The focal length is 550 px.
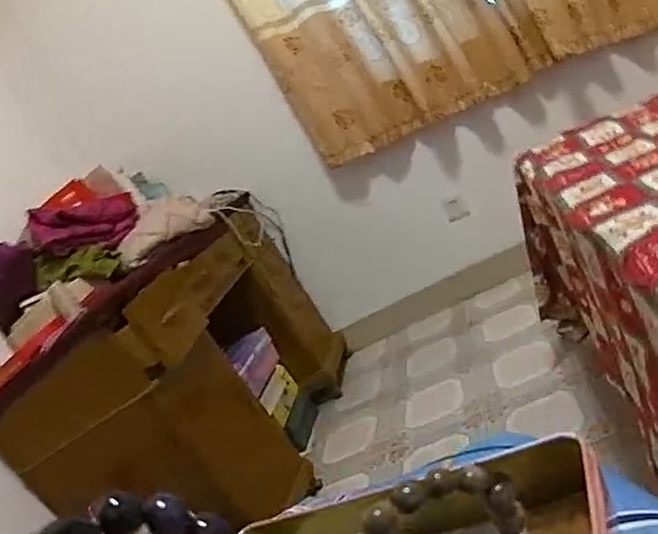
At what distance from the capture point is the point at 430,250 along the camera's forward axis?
2.090m

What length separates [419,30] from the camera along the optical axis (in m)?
1.781

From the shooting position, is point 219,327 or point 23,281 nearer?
point 23,281

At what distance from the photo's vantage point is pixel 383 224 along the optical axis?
2.085 metres

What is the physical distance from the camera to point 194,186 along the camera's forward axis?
6.963 ft

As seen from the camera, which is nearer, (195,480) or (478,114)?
(195,480)

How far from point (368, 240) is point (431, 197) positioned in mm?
294

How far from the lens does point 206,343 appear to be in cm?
131.5

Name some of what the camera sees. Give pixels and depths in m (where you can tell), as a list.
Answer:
- tin box (599, 521): 0.153 m
- brown wooden bead bracelet (505, 521)

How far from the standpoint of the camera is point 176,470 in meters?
1.108

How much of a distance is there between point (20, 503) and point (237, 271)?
95.5 centimetres

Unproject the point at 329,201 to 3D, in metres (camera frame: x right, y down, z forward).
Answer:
(-0.001, -0.254, 2.086)

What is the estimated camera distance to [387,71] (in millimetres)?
1850

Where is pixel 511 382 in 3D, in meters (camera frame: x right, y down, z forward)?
(0.502, 0.303, 1.425)

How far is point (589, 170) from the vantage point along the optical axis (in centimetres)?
74.2

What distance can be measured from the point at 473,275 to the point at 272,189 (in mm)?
832

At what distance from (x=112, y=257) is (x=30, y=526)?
0.758 m

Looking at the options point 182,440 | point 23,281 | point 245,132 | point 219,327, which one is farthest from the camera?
point 245,132
